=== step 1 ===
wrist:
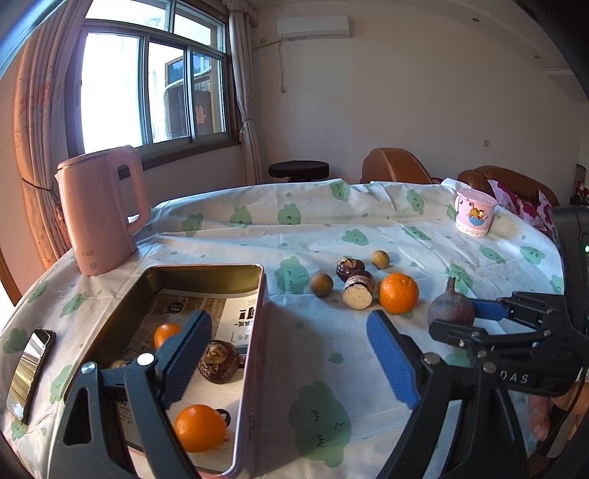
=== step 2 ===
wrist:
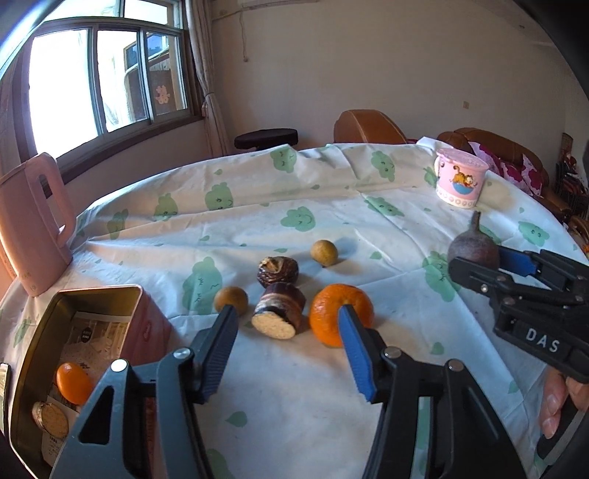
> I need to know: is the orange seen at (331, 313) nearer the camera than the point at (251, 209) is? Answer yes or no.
Yes.
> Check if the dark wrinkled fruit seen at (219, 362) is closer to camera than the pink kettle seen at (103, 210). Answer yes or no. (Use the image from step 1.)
Yes.
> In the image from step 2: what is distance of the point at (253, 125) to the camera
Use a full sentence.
Along the camera's viewing axis, the point at (253, 125) is 214.8 cm out.
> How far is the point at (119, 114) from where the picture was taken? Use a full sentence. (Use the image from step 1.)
The depth of the point at (119, 114) is 86.8 cm.
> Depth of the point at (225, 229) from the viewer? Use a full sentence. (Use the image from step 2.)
Looking through the camera, the point at (225, 229) is about 28.4 cm away.
